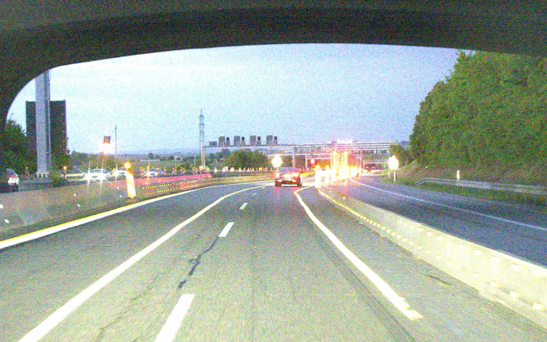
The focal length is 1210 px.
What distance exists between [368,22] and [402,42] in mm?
2569

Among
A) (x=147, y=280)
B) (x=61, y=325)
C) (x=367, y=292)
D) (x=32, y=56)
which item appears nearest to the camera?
(x=61, y=325)

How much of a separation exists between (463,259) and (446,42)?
31.7m

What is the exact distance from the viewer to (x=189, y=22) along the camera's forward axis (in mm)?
41541

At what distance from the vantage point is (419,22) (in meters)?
45.7

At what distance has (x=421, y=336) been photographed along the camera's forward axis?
10621 mm

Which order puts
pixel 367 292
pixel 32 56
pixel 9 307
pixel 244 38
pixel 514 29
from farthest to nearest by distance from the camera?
pixel 514 29
pixel 244 38
pixel 32 56
pixel 367 292
pixel 9 307

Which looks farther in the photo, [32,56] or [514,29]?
[514,29]

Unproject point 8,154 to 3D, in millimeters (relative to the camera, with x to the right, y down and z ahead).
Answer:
(-8638, -520, 39226)

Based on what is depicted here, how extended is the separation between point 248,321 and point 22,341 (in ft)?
7.65

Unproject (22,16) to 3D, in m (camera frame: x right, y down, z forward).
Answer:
(-6.65, -4.05, 31.89)

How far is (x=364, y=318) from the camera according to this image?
1182 cm

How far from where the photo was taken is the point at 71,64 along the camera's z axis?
135 ft

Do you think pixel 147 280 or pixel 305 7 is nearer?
pixel 147 280

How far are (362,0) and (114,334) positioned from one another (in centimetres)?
2722

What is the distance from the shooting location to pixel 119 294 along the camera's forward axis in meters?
13.9

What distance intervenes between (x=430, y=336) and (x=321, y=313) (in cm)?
175

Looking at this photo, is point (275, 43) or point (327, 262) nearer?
point (327, 262)

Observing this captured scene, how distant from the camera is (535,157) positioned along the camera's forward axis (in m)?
76.3

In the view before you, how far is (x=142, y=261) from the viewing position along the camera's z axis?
18472mm

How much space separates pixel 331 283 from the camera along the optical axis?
15.1 m

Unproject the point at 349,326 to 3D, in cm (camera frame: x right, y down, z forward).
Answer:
(71, 143, 1119)

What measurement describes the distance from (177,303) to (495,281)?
12.1ft
